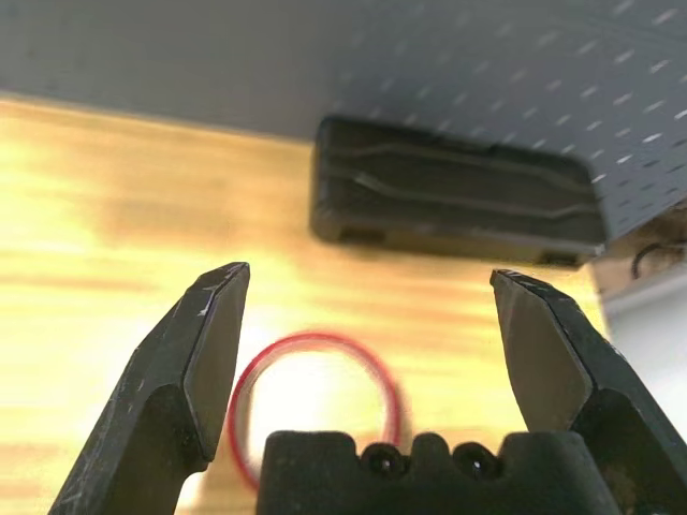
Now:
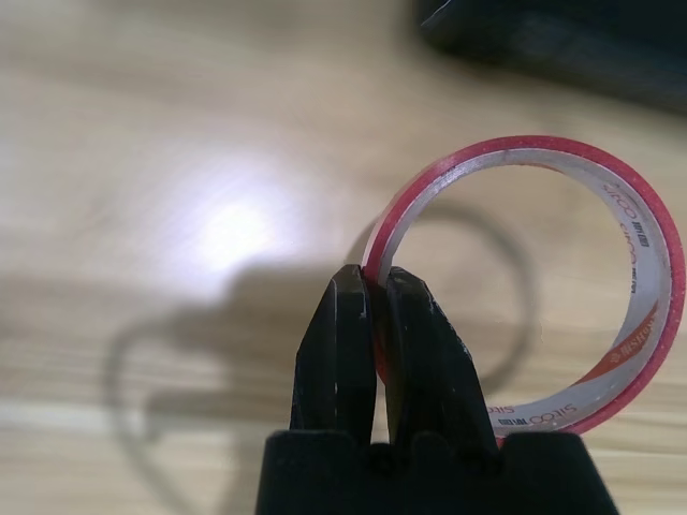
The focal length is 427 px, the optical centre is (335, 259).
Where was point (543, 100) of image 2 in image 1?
[424, 257]
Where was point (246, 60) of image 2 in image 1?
[207, 258]
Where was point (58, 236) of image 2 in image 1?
[66, 403]
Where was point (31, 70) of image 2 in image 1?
[55, 284]
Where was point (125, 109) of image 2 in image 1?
[120, 302]
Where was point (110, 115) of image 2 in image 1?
[109, 307]
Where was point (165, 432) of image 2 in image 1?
out of view
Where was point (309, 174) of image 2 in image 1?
[257, 332]
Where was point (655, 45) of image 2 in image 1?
[482, 217]
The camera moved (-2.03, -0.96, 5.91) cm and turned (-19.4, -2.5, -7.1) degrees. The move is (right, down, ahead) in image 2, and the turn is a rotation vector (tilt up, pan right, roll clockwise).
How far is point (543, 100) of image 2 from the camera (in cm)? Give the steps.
In image 1: (424, 257)
Lens distortion: small
With the camera's turn undone = (424, 257) rotated by (19.4, 2.5, 7.1) degrees = (458, 119)
Parallax in x = 458 - 543 = -85 px
Pixels from centre = 458 - 335 = 123 px
Depth = (focal length * move right - pixels from centre * move ahead) / parallax = (427 * (-2.03) - 123 * 5.91) / (-85) = (-866.81 - 726.93) / (-85) = -1593.74 / (-85) = 18.7 cm
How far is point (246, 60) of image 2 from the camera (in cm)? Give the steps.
In image 1: (207, 258)
Lens distortion: small
With the camera's turn undone = (207, 258) rotated by (19.4, 2.5, 7.1) degrees = (230, 93)
Parallax in y = 93 - 60 = 33 px
Pixels from centre = 93 - 259 = -166 px
Depth = (focal length * move down - pixels from centre * move ahead) / parallax = (427 * (-0.96) - (-166) * 5.91) / 33 = (-409.92 - (-981.06)) / 33 = 571.14 / 33 = 17.3 cm
